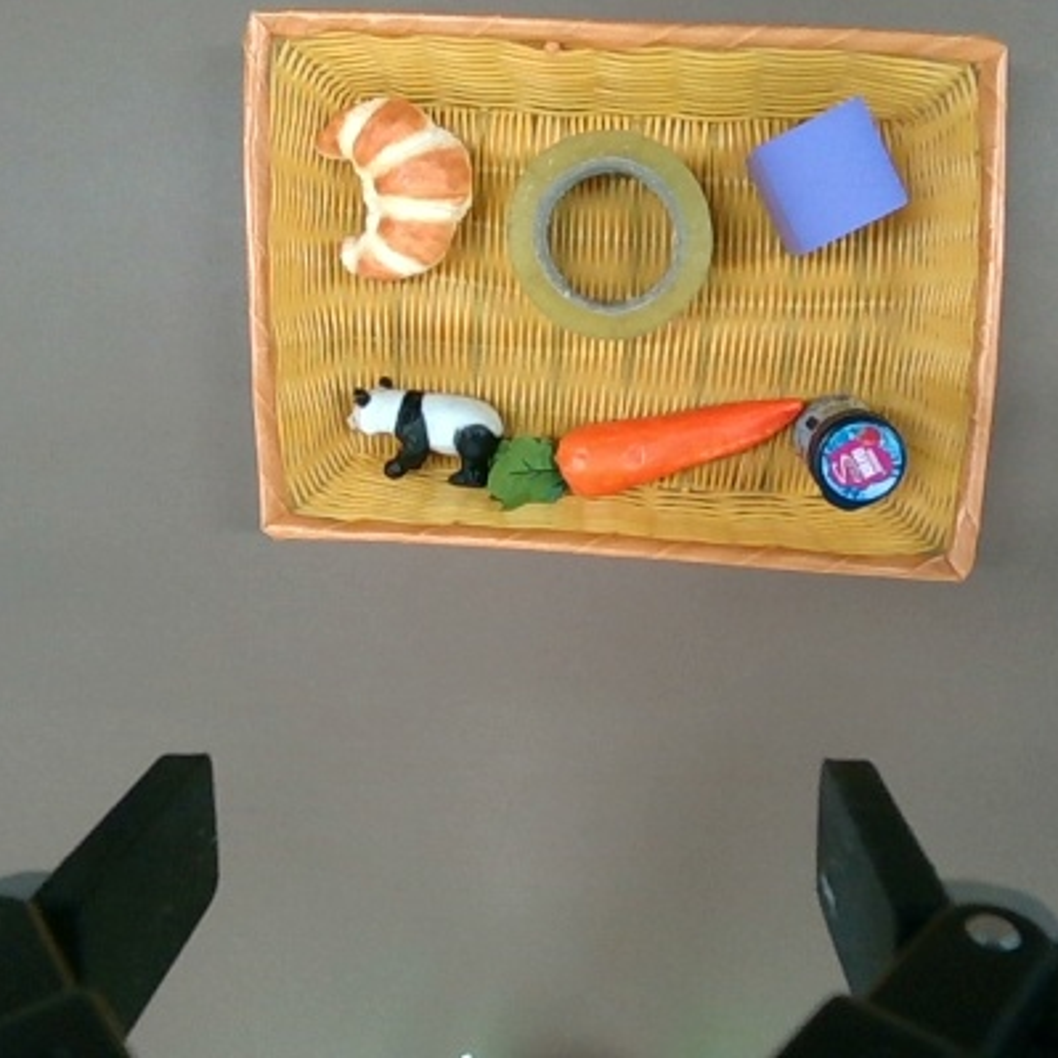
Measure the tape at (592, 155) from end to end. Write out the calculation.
Real span ≈ 11.1 cm
Endpoints: (609, 131), (609, 338)
Span in the image = 338 - 131 = 207 px
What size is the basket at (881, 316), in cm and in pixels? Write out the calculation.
Real span ≈ 40.0 cm
Endpoints: (251, 279), (998, 307)
Span in the image = √((998 - 251)² + (307 - 279)²) = 748 px
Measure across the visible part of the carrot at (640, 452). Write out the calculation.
Real span ≈ 13.2 cm
Endpoints: (558, 466), (783, 428)
Span in the image = √((783 - 558)² + (466 - 428)²) = 228 px
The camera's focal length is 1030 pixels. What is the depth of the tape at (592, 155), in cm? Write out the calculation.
Distance = focal length × real span / span in the image = 1030 × 11.1 / 207 = 55.2 cm
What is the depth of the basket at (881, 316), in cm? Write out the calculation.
Distance = focal length × real span / span in the image = 1030 × 40.0 / 748 = 55.1 cm
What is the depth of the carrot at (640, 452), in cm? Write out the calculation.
Distance = focal length × real span / span in the image = 1030 × 13.2 / 228 = 59.6 cm
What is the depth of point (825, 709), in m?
0.64
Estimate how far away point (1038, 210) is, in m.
0.59
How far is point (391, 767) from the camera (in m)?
0.66
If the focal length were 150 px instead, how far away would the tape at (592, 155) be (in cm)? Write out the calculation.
Distance = focal length × real span / span in the image = 150 × 11.1 / 207 = 8.0 cm
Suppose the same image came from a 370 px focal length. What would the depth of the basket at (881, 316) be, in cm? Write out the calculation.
Distance = focal length × real span / span in the image = 370 × 40.0 / 748 = 19.8 cm
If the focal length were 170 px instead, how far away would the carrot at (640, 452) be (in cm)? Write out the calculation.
Distance = focal length × real span / span in the image = 170 × 13.2 / 228 = 9.8 cm
